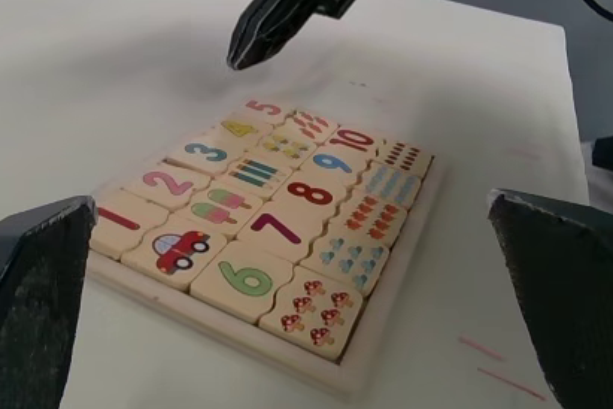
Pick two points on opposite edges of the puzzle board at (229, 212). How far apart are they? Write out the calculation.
Physical size ≈ 12.3 cm
Edges: (129, 175), (403, 278)
Size in pixels = √((403 - 129)² + (278 - 175)²) = 293 px
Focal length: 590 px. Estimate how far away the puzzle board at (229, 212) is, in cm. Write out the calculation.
Distance = focal length × physical size / size in pixels = 590 × 12.3 / 293 = 24.8 cm
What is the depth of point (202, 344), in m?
0.18
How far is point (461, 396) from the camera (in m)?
0.18
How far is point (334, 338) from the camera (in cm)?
19.2
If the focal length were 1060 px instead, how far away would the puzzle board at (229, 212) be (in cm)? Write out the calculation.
Distance = focal length × physical size / size in pixels = 1060 × 12.3 / 293 = 44.5 cm
